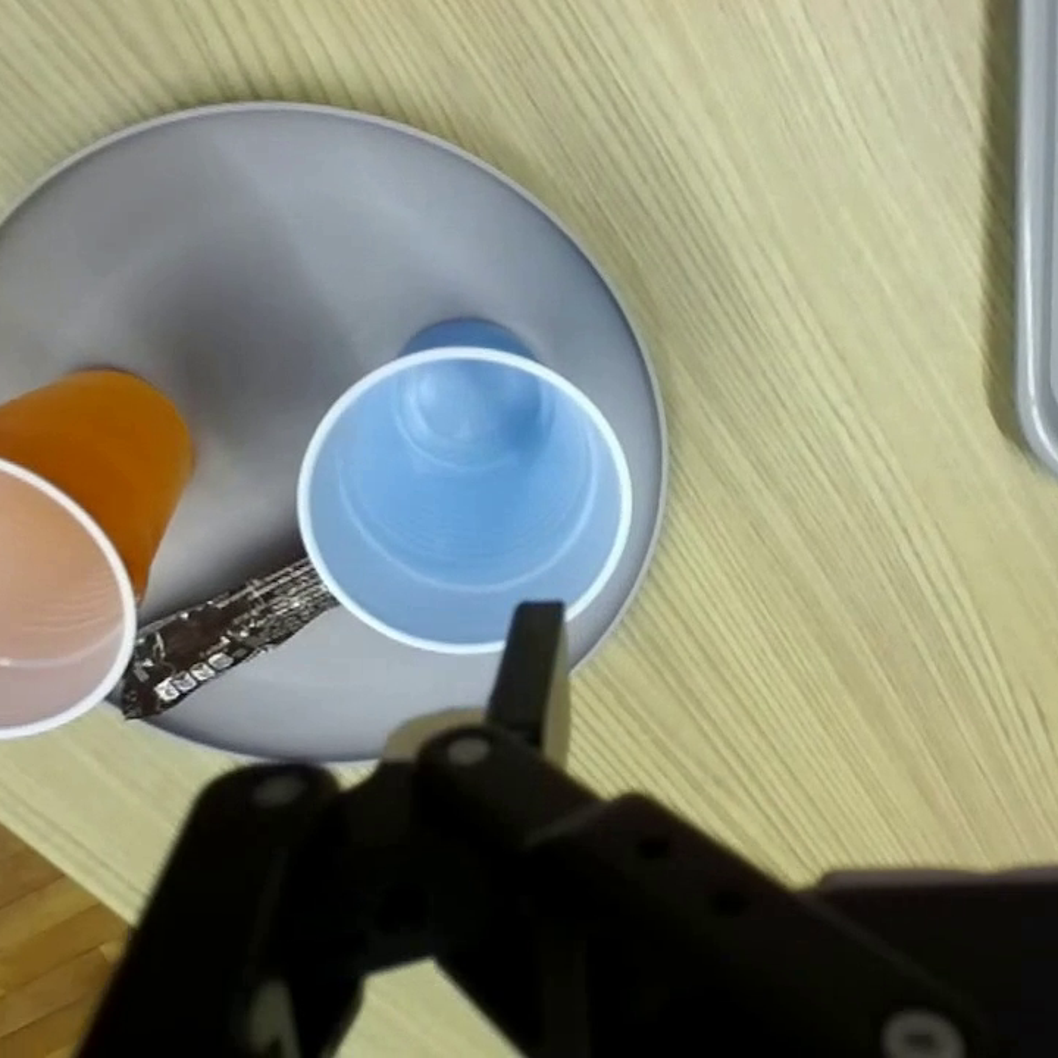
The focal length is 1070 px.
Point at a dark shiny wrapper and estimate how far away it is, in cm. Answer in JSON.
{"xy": [238, 628], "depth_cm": 41.0}
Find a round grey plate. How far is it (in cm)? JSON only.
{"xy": [234, 177], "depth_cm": 36.5}
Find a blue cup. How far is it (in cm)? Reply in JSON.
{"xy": [466, 485], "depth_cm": 40.2}
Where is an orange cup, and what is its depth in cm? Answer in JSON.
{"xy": [118, 447], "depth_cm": 33.7}
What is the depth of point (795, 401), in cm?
43.3
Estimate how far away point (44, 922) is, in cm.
136.8
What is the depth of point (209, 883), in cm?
9.2
